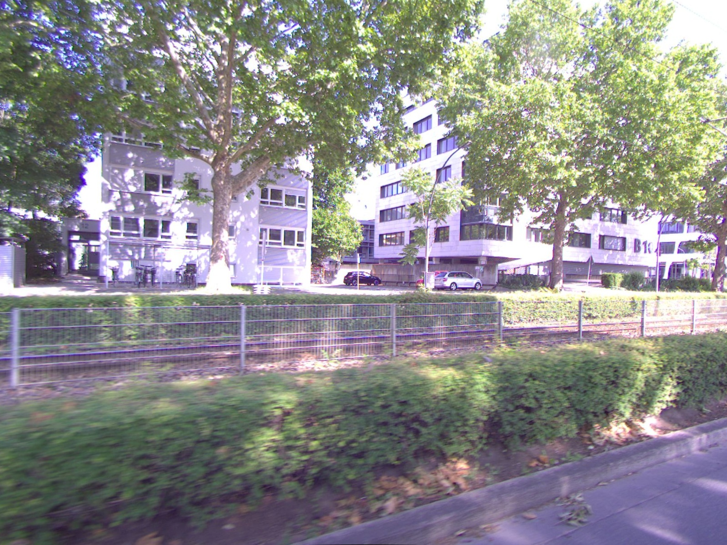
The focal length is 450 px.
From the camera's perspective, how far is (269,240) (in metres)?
37.5

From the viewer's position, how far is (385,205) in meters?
61.7

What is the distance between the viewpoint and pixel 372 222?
77293 mm

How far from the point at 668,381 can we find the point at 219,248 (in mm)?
19414

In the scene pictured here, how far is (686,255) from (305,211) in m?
68.4

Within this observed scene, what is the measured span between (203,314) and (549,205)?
29.7m

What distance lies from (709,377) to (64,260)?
36.3m

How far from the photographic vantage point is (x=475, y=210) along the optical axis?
4615 centimetres

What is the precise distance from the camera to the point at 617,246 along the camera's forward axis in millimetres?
56023

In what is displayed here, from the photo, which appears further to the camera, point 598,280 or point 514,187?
point 598,280

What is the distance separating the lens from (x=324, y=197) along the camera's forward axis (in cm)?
5162

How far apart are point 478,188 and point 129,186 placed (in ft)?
82.7

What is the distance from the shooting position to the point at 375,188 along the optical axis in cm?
6435

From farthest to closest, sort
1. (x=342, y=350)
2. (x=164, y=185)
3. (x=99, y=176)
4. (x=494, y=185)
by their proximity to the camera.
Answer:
(x=494, y=185) → (x=164, y=185) → (x=99, y=176) → (x=342, y=350)

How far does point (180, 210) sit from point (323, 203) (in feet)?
62.6

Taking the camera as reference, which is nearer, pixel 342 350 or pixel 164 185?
pixel 342 350

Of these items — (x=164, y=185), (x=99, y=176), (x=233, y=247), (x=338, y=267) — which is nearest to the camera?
(x=99, y=176)

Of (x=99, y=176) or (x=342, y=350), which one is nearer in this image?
(x=342, y=350)

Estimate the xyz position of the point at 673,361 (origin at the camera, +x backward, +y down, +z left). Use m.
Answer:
(-4.43, 0.85, -3.09)

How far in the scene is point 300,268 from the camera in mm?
34834

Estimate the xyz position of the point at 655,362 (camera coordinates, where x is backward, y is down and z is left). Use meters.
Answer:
(-4.27, 0.83, -2.81)

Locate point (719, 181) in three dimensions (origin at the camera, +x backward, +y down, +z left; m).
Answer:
(-44.10, -8.62, -35.29)

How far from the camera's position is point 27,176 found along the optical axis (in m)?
20.2
